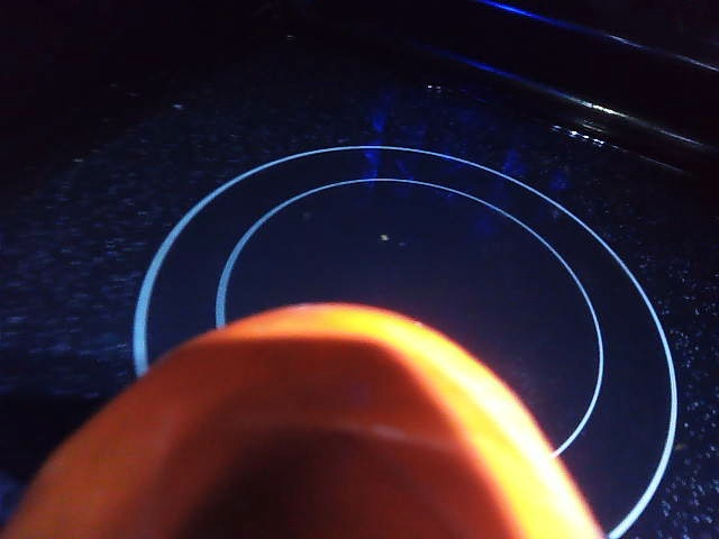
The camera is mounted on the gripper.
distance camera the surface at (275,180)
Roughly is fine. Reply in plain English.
18 cm, roughly.
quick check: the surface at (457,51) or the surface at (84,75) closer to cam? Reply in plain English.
It looks like the surface at (84,75) is nearer.
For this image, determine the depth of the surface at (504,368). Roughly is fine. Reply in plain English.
The camera is 15 cm from the surface at (504,368).
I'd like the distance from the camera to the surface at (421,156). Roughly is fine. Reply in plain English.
21 cm or so.
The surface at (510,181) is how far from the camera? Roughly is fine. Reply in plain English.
Its depth is about 20 cm.
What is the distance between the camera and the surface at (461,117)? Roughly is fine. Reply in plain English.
23 cm, roughly.
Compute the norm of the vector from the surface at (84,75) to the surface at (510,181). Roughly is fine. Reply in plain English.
They're about 17 cm apart.
